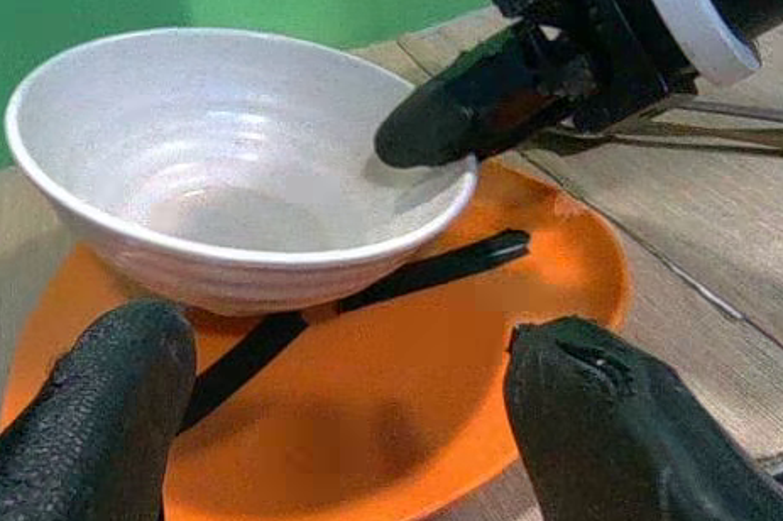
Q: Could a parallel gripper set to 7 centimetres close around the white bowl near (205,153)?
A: no
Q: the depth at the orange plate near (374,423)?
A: 23 centimetres
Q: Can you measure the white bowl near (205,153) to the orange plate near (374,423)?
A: 15 centimetres
